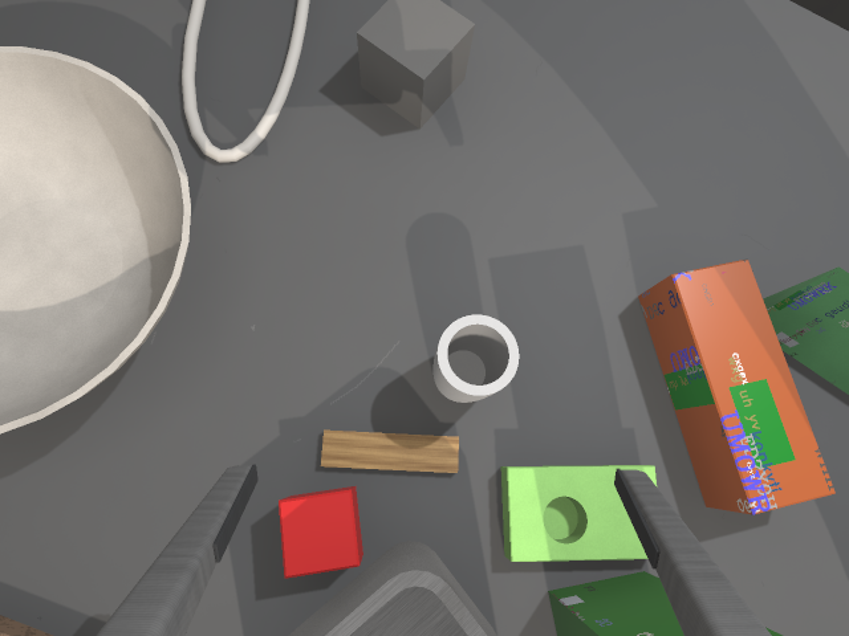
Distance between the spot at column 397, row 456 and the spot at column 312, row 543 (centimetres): 5.4 cm
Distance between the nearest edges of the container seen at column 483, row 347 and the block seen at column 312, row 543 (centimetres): 5.7 cm
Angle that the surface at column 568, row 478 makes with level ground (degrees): 0°
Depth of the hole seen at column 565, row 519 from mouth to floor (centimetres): 1.3 cm
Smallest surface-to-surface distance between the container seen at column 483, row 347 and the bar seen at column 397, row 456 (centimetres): 1.6 cm
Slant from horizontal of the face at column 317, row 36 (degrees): 0°
